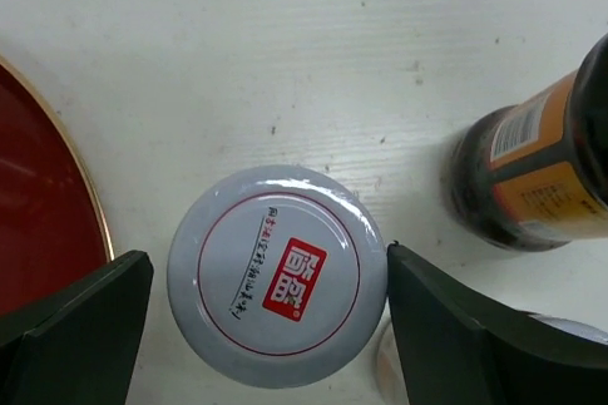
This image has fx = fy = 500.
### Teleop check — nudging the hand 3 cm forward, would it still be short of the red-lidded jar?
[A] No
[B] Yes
[A]

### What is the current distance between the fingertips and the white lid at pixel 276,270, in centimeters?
1.7 cm.

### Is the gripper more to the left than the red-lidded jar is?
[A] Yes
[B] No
[A]

